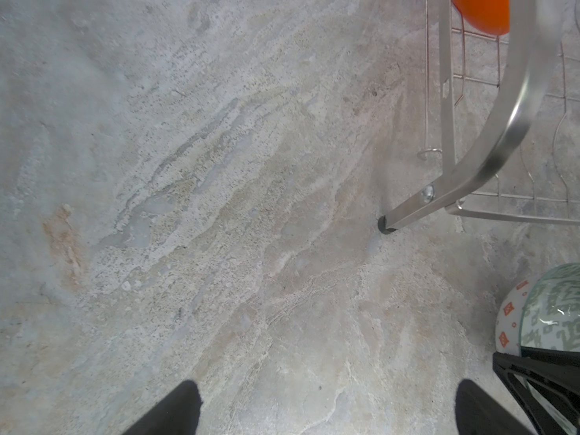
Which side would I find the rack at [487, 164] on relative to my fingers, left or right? Should be right.
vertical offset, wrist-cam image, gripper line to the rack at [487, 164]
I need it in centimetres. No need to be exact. Just 6 cm up.
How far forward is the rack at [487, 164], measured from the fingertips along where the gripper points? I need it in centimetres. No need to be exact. Around 6 cm to go.
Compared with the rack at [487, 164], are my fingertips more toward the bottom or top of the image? The fingertips are nearer the bottom of the image than the rack at [487, 164].
